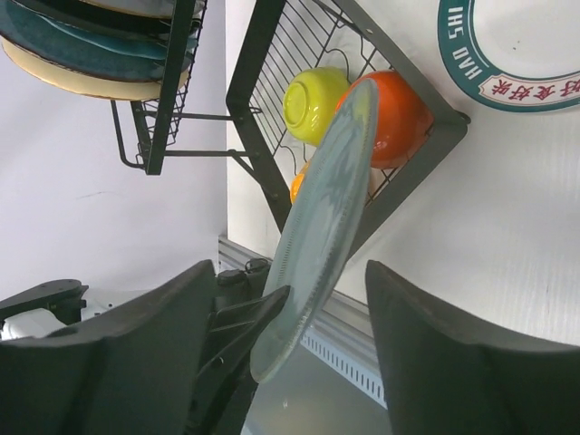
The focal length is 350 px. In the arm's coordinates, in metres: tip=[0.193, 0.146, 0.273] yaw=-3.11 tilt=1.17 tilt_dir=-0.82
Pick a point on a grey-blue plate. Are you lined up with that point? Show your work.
Grey-blue plate: pixel (341, 149)
Where the gripper would land if it went straight down: (559, 221)
Offset right in the image ~ -0.050 m
Offset up in the image ~ 0.055 m
Image right, in the arm's axes = (cos(yaw), sin(yaw)) = (cos(-3.11), sin(-3.11)) = (-1.000, -0.032)
Image up, in the arm's axes = (-sin(yaw), cos(yaw)) = (0.032, -1.000)
Move = offset right * image right + offset up * image up = -0.050 * (-1.000, -0.032) + 0.055 * (0.032, -1.000) = (0.052, -0.053) m
Goal = tip + move = (0.193, 0.146) + (0.052, -0.053) = (0.245, 0.093) m
Length of the move = sqrt(0.052**2 + (-0.053)**2) = 0.074 m
Lined up (within 0.02 m)? 0.074 >= 0.02, so no
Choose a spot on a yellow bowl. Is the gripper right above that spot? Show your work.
Yellow bowl: pixel (314, 91)
Where the gripper would land if it went straight down: (559, 221)
Offset right in the image ~ -0.252 m
Offset up in the image ~ 0.148 m
Image right, in the arm's axes = (cos(yaw), sin(yaw)) = (cos(-3.11), sin(-3.11)) = (-1.000, -0.032)
Image up, in the arm's axes = (-sin(yaw), cos(yaw)) = (0.032, -1.000)
Move = offset right * image right + offset up * image up = -0.252 * (-1.000, -0.032) + 0.148 * (0.032, -1.000) = (0.257, -0.140) m
Goal = tip + move = (0.193, 0.146) + (0.257, -0.140) = (0.450, 0.006) m
Length of the move = sqrt(0.257**2 + (-0.140)**2) = 0.293 m
Lined up (within 0.02 m)? 0.293 >= 0.02, so no
